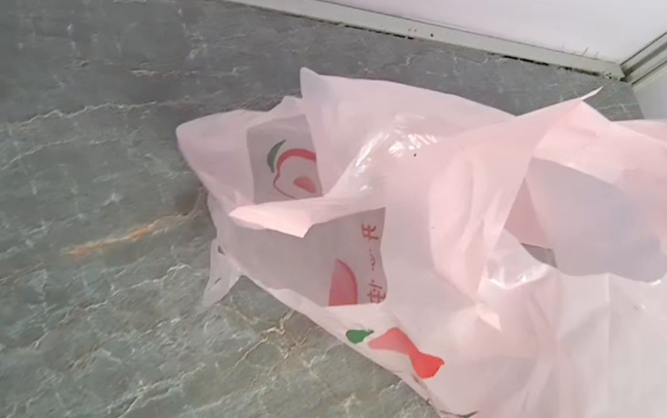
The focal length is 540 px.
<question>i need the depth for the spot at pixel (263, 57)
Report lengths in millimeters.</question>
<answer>The depth is 457 mm.</answer>
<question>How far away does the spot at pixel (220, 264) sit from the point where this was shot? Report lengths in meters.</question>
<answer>Around 0.384 m.</answer>
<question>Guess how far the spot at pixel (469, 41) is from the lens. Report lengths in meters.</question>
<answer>It's 0.594 m away.</answer>
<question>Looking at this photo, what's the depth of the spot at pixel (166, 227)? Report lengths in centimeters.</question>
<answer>I'd estimate 37.7 cm.</answer>
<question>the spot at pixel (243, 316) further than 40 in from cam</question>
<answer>No</answer>
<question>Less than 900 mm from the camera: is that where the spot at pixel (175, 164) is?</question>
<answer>Yes</answer>
